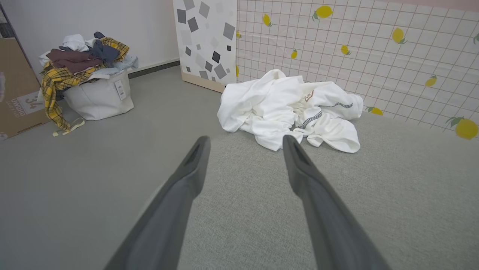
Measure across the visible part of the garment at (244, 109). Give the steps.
Physical span ≈ 14.7 cm
Opposite edges: (219, 109), (292, 110)
Apparent span = √((292 - 219)² + (110 - 109)²) = 73 px
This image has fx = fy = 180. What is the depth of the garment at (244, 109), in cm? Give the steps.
Distance = focal length × physical span / apparent span = 180 × 14.7 / 73 = 36.2 cm
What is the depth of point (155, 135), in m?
0.980
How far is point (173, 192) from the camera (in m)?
0.070
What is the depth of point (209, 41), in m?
1.198
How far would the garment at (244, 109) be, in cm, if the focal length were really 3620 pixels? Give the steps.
Distance = focal length × physical span / apparent span = 3620 × 14.7 / 73 = 729.0 cm
